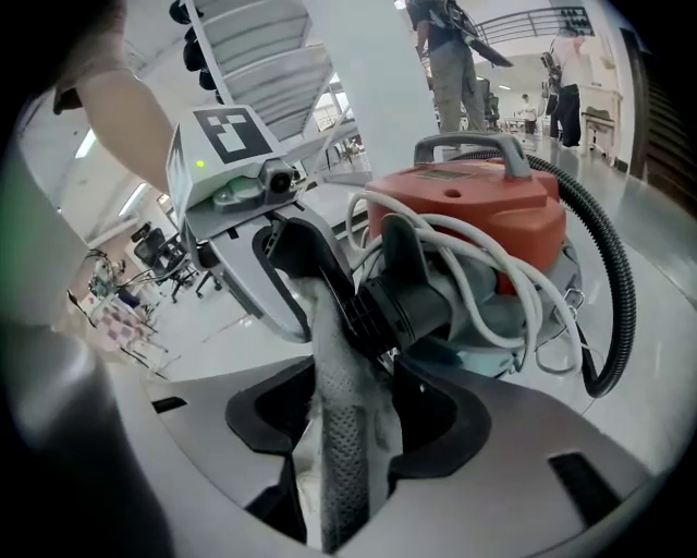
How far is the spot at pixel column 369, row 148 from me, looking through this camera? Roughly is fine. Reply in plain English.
Measured from the camera, the spot at pixel column 369, row 148 is 585mm away.
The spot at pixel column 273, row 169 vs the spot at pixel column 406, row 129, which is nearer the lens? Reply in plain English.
Weighing the spot at pixel column 273, row 169 against the spot at pixel column 406, row 129 for camera distance, the nearer is the spot at pixel column 273, row 169.
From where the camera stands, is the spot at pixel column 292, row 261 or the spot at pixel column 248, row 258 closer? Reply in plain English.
Between the spot at pixel column 292, row 261 and the spot at pixel column 248, row 258, the one closer to the camera is the spot at pixel column 248, row 258.
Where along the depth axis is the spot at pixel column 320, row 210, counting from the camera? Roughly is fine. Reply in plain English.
The spot at pixel column 320, row 210 lies at roughly 1123mm from the camera.
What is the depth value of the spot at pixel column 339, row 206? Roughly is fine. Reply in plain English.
The camera is separated from the spot at pixel column 339, row 206 by 1060mm.
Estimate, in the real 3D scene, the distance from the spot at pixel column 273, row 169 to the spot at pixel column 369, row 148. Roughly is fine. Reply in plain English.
The direct distance between the spot at pixel column 273, row 169 and the spot at pixel column 369, row 148 works out to 669mm.
